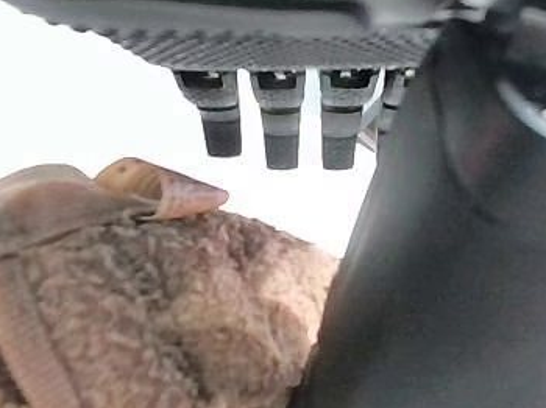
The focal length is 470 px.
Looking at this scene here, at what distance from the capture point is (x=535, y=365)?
5.9 cm

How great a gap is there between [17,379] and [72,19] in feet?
0.192

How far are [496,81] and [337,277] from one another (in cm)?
4.0

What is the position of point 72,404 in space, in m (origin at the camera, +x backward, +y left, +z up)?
(-0.082, 0.033, -0.033)

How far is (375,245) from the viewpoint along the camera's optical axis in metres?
0.065

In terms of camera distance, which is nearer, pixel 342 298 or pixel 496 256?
pixel 496 256

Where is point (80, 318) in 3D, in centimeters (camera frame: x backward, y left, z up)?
(-8.8, 3.4, -2.0)

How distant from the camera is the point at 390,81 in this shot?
0.405 ft

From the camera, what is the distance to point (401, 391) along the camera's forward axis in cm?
6.8

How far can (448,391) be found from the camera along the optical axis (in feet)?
0.212

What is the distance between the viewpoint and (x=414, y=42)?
67mm

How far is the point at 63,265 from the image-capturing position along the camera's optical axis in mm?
93

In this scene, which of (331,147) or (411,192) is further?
(331,147)

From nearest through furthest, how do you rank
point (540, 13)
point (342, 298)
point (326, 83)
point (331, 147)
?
point (540, 13) → point (342, 298) → point (326, 83) → point (331, 147)

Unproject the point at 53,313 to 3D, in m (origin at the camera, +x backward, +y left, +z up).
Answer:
(-0.088, 0.038, -0.019)

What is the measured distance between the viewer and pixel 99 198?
0.104m

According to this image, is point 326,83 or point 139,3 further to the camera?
point 326,83

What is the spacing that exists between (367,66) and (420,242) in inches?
1.39

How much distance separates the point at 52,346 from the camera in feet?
0.280

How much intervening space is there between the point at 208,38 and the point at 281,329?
2.46 inches

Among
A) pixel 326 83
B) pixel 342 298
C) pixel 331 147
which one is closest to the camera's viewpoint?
pixel 342 298

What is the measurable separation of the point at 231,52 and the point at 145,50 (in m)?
0.014
